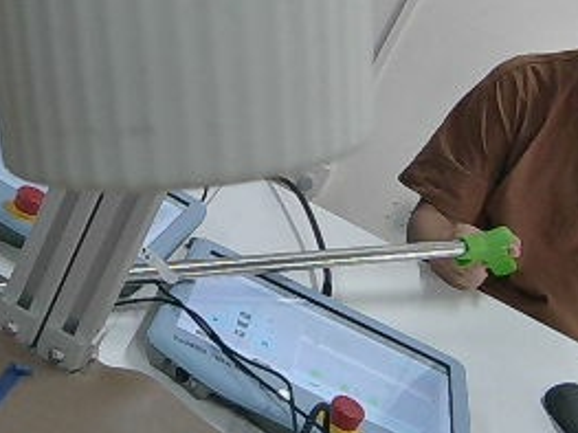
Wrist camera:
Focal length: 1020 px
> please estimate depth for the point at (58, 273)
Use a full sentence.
From the lens, the point at (58, 273) is about 604 millimeters away.
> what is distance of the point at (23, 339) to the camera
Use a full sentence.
The distance from the camera to the point at (23, 339) comes out to 621 millimeters.
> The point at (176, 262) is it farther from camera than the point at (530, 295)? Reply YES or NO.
NO.
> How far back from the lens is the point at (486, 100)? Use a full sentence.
The point at (486, 100) sits 1582 millimeters from the camera.
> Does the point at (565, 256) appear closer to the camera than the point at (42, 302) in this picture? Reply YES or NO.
NO.
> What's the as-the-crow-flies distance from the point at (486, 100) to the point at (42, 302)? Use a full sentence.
The point at (486, 100) and the point at (42, 302) are 1094 millimeters apart.
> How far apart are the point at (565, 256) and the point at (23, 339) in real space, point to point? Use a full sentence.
Measured in 3D, the distance from the point at (565, 256) to the point at (23, 339) is 1124 millimeters.
